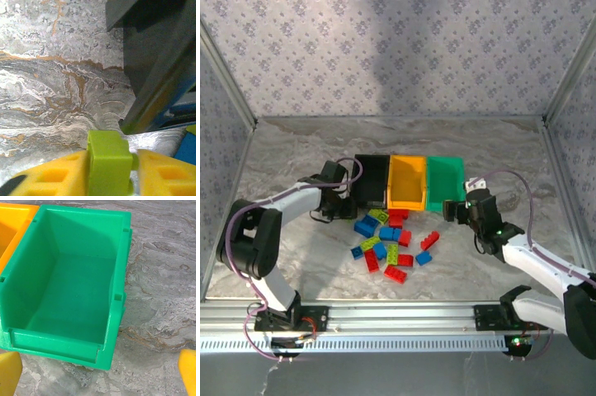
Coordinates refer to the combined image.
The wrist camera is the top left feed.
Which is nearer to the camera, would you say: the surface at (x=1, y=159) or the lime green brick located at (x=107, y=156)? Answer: The lime green brick located at (x=107, y=156)
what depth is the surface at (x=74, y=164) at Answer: About 0.072 m
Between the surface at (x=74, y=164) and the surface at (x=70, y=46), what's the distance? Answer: About 0.062 m
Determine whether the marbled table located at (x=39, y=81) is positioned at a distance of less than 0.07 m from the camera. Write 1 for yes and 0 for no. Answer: 0
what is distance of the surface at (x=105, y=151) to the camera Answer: About 0.079 m
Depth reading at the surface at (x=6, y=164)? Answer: About 0.101 m
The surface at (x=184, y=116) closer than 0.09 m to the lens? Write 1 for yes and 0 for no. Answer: 1
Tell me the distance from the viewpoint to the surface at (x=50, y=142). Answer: About 0.102 m
